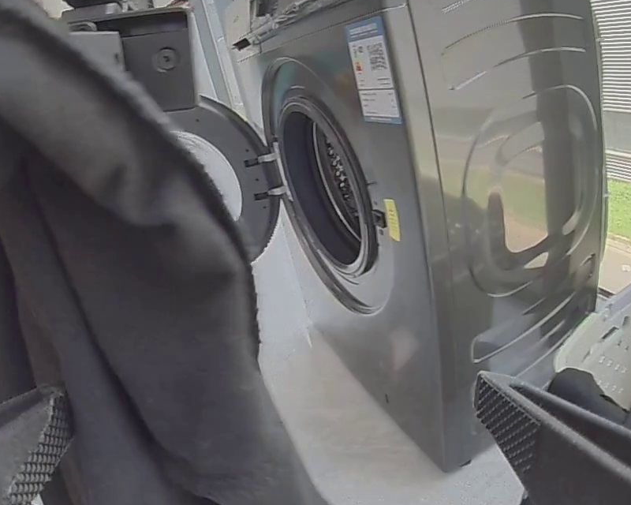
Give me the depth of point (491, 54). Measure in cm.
43.2
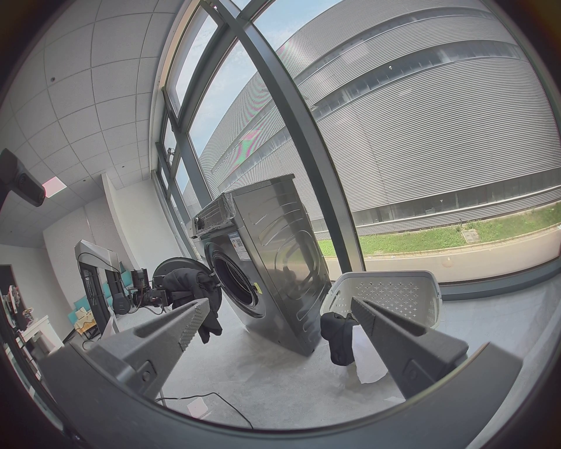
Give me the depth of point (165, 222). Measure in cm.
410.1
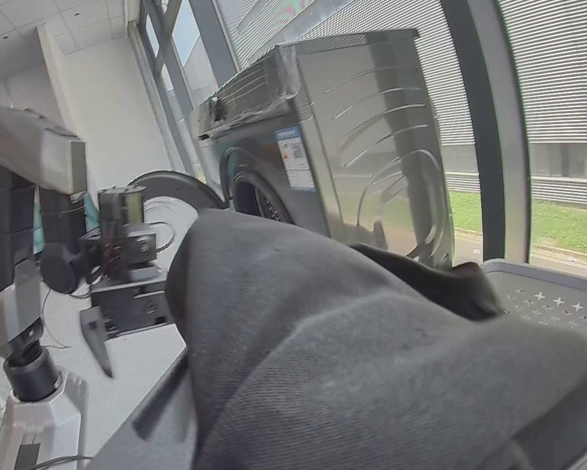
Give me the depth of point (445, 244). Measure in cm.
76.5
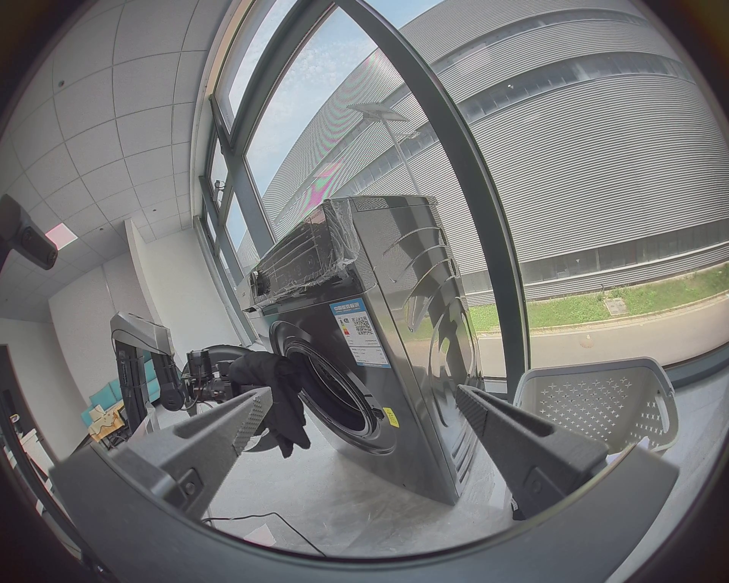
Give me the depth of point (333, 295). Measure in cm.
28.9
